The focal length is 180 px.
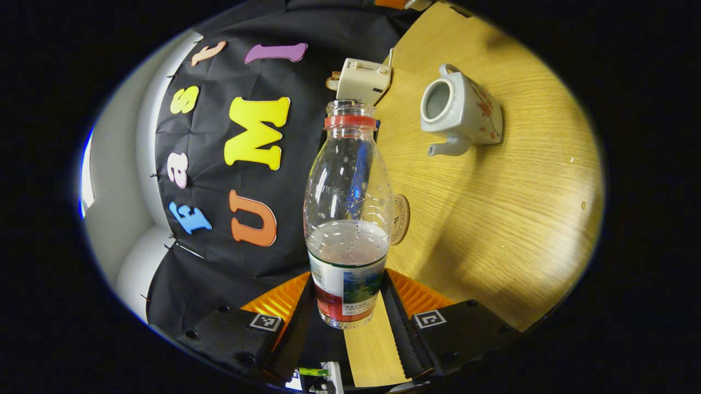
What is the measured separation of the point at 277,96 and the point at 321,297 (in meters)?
0.78

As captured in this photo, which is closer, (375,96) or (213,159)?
(375,96)

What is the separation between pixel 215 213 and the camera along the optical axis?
70.3cm

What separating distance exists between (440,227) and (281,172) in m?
0.64

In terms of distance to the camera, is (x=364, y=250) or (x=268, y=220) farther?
(x=268, y=220)

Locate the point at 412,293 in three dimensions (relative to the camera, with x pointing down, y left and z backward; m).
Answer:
(0.070, -0.042, -0.098)

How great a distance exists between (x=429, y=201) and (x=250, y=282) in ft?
3.24

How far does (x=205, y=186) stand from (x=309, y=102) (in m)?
0.68

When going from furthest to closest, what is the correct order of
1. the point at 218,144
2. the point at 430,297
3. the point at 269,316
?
1. the point at 218,144
2. the point at 430,297
3. the point at 269,316

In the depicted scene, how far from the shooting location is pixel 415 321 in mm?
63

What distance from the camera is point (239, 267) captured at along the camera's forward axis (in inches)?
30.16

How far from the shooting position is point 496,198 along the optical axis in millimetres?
117

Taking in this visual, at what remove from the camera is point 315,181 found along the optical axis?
99 millimetres

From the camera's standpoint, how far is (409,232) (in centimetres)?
25.5

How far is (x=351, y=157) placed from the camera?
9.4 cm

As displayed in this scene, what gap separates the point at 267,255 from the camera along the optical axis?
769mm

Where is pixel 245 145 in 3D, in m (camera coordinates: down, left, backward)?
(-0.266, 0.436, -0.606)

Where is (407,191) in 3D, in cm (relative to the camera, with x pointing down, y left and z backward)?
(-2.0, -10.0, -29.0)

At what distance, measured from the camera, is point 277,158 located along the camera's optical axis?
25.17 inches

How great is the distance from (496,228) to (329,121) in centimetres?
16.5

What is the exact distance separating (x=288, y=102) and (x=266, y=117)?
0.12m

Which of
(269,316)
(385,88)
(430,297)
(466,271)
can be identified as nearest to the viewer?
(269,316)
